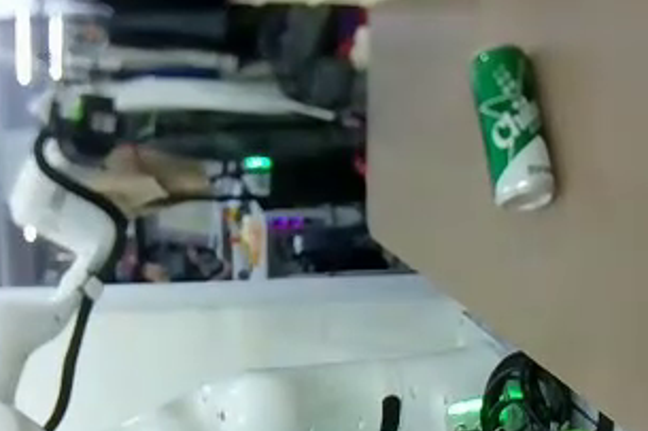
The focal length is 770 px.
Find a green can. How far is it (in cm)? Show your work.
Position in the image: (500, 71)
Edge pixels: (496, 46), (527, 209)
Span in pixels = √((527 − 496)² + (209 − 46)²) = 166 px
Physical span ≈ 14.3 cm
Distance from the camera = focal length × physical span ÷ span in pixels = 770 × 14.3 ÷ 166 = 66.3 cm
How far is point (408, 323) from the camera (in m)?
1.765
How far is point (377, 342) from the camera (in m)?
1.751
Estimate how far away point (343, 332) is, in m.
1.727
